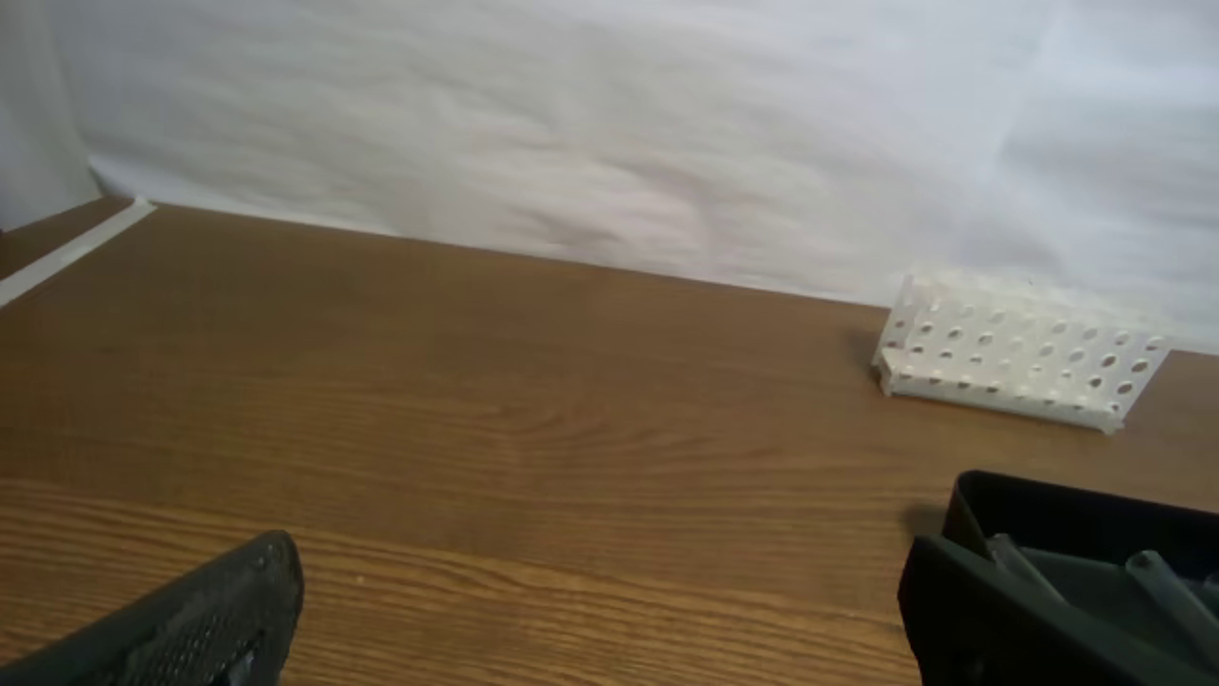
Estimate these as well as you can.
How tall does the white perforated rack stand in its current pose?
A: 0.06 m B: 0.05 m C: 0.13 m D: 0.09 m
D
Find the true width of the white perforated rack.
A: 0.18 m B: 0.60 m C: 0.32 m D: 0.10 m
D
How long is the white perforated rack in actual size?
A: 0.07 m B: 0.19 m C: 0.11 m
B
